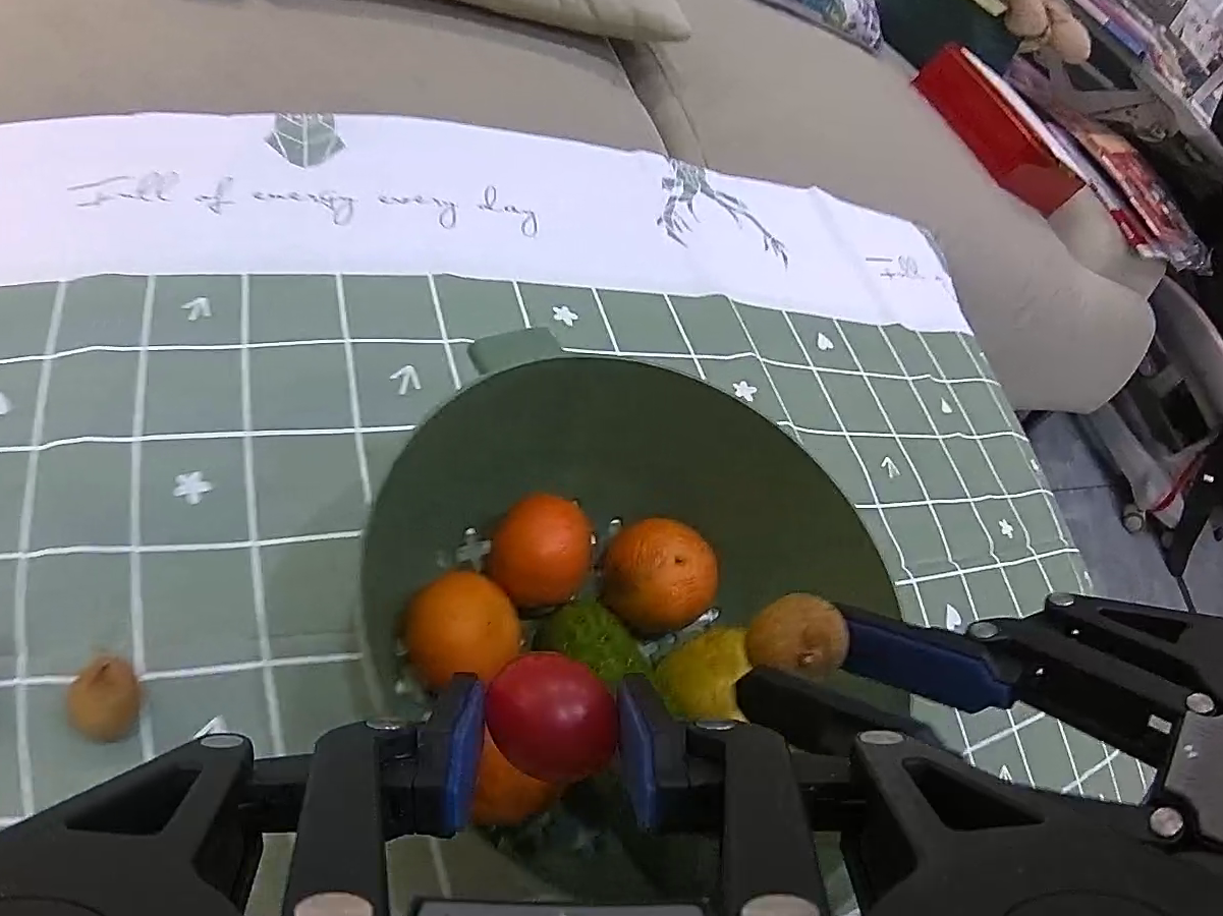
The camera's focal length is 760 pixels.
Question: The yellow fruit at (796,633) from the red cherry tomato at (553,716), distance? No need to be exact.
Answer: 8 cm

